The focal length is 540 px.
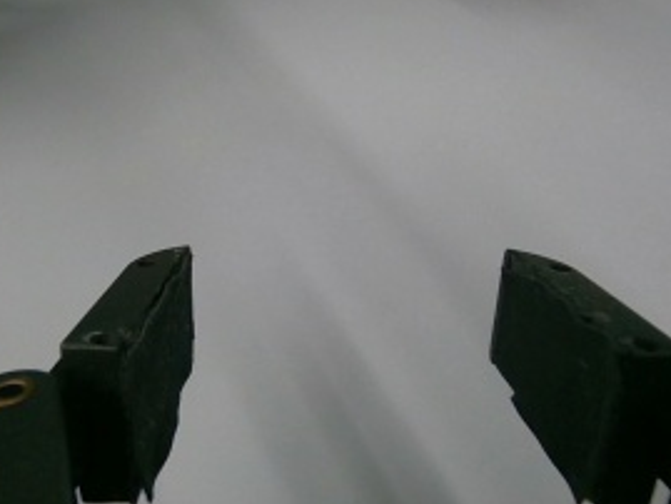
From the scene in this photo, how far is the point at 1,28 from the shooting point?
1.037 ft

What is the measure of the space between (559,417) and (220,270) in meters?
0.14

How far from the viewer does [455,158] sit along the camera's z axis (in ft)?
0.73

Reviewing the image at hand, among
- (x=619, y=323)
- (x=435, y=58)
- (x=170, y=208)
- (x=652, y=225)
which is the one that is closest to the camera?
(x=619, y=323)

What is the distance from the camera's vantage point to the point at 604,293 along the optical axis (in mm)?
85

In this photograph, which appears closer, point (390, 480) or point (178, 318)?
point (178, 318)

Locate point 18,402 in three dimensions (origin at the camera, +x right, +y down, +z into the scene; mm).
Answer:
(-39, 18, 63)

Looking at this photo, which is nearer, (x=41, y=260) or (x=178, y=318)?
(x=178, y=318)

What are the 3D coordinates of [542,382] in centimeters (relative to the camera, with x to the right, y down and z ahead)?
(3.2, 2.1, 8.9)

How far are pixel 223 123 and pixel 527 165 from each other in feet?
0.43

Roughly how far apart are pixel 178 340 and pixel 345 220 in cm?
12.5

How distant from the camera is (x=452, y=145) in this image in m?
0.23

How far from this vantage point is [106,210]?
0.22 metres

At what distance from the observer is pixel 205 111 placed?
0.25m

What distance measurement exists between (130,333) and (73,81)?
0.841 ft

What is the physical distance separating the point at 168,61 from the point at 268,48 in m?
0.05

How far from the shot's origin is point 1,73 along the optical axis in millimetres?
288

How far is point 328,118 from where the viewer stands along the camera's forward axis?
243 millimetres

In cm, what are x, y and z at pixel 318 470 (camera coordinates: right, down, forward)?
(-0.5, 6.3, 15.7)

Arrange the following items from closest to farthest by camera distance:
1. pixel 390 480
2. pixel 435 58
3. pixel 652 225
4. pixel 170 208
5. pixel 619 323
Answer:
pixel 619 323 < pixel 390 480 < pixel 652 225 < pixel 170 208 < pixel 435 58

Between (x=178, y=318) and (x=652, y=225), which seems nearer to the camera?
(x=178, y=318)

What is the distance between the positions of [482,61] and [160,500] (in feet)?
0.73

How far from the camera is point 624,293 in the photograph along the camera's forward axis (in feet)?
0.60
